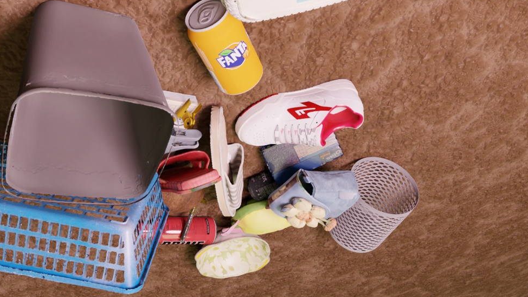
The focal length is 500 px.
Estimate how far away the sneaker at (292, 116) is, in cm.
91.5
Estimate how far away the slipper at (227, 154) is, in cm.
96.0
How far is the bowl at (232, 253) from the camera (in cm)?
125.2
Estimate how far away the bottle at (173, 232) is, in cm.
112.7
